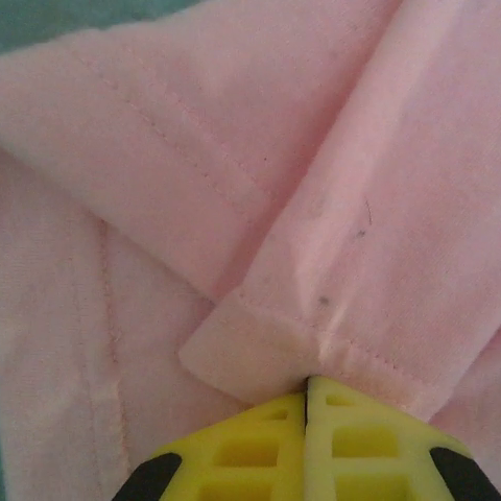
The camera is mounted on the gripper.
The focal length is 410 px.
In your own frame, how far and which ways do you need to move to touch the pink cloth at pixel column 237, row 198?
1.4 cm to the left, 4.5 cm up and 1.2 cm forward in the gripper frame.

